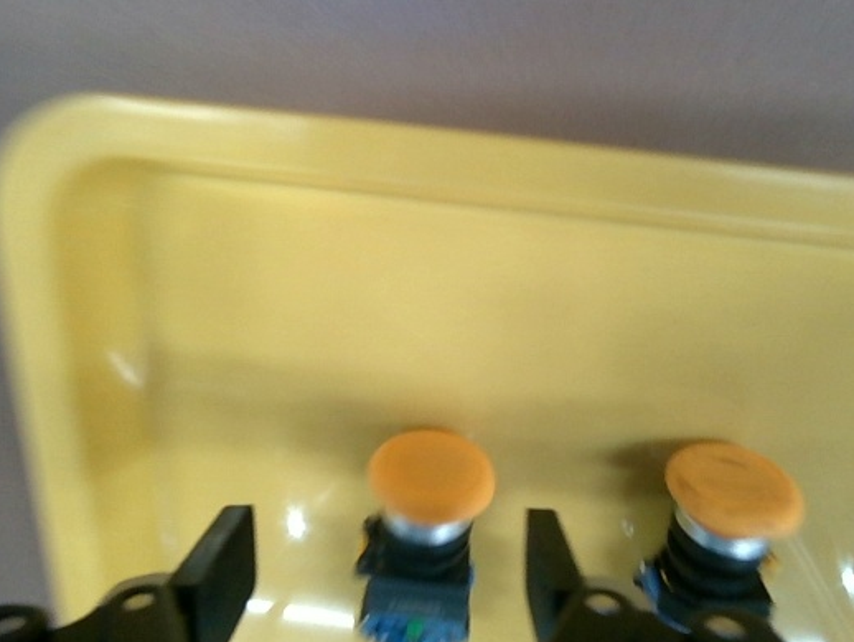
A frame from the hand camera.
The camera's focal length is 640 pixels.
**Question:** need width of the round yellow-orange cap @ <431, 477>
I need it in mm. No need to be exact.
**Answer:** Probably around 39 mm.

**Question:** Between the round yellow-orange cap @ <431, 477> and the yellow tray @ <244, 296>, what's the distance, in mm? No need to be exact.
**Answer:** I'd say 81 mm.

